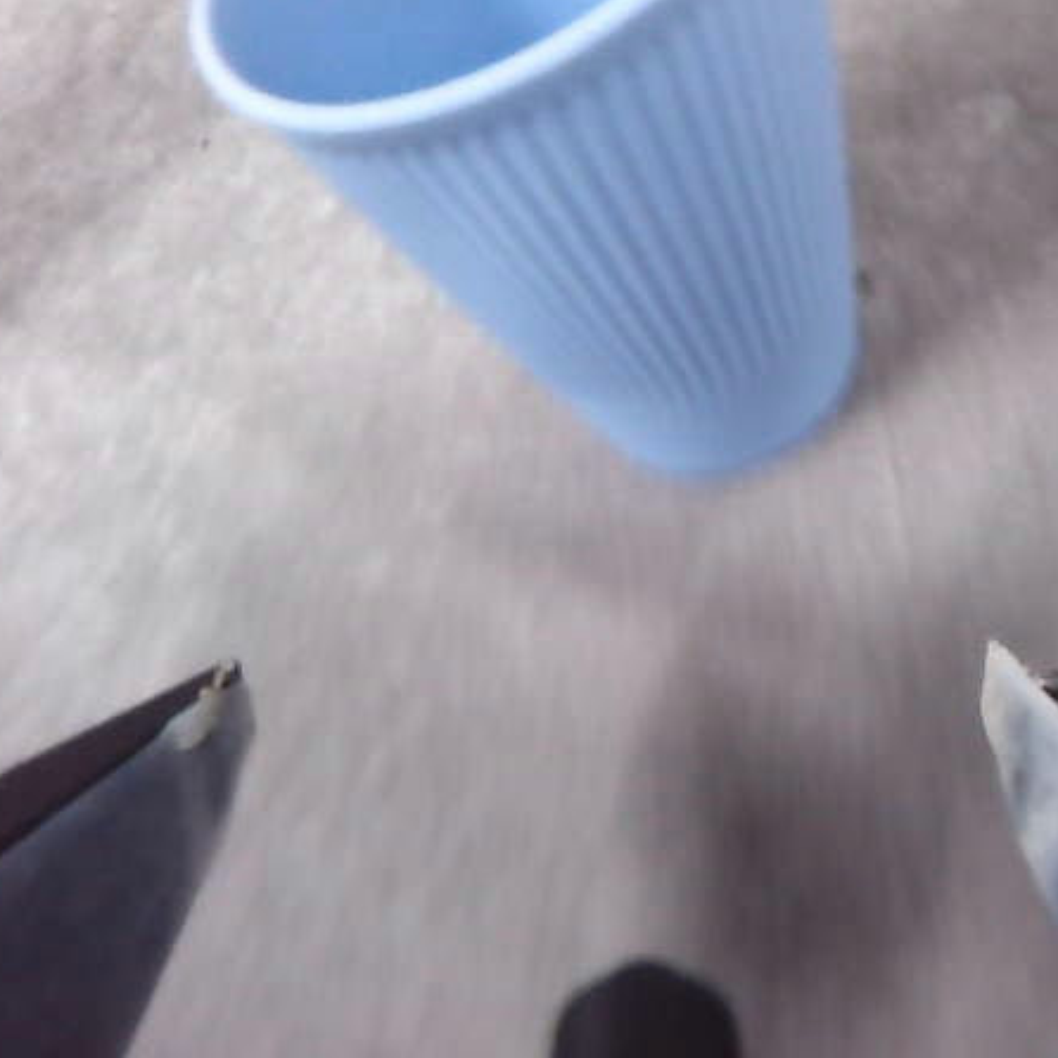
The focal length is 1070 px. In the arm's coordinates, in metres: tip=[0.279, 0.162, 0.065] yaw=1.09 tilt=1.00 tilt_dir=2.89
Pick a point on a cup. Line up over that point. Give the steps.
Cup: pixel (561, 181)
Where the gripper would land: (727, 813)
Error right in the image ≈ 0.005 m (as if seen from straight overhead; perspective puts the point's pixel left of the landing spot)
Error up in the image ≈ 0.045 m
Image right, in the arm's axes = (cos(yaw), sin(yaw)) = (cos(1.09), sin(1.09)) = (0.462, 0.887)
Image up, in the arm's axes = (-sin(yaw), cos(yaw)) = (-0.887, 0.462)
Move = error right × image right + error up × image up = 0.005 × (0.462, 0.887) + 0.045 × (-0.887, 0.462) = (-0.038, 0.025) m
Target = tip + move = (0.279, 0.162) + (-0.038, 0.025) = (0.241, 0.187) m
Distance to move = √((-0.038)² + 0.025²) = 0.045 m
Lined up already (within 0.02 m)? 0.045 ≥ 0.02, so no
